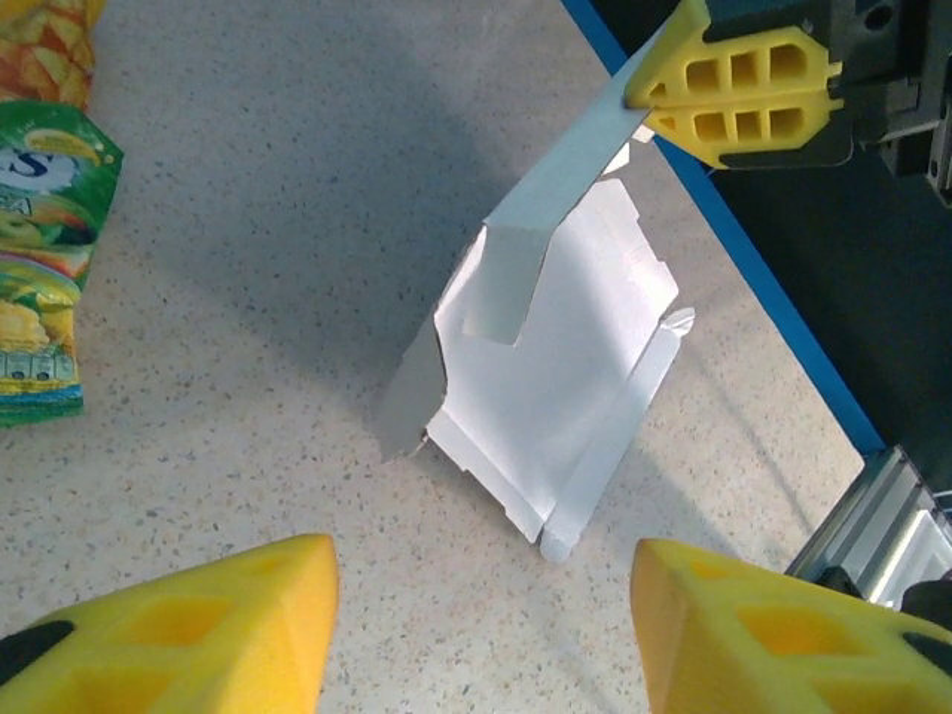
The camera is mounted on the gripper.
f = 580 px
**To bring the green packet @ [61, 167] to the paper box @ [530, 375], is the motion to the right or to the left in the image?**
Right.

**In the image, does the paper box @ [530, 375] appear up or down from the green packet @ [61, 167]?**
Down.

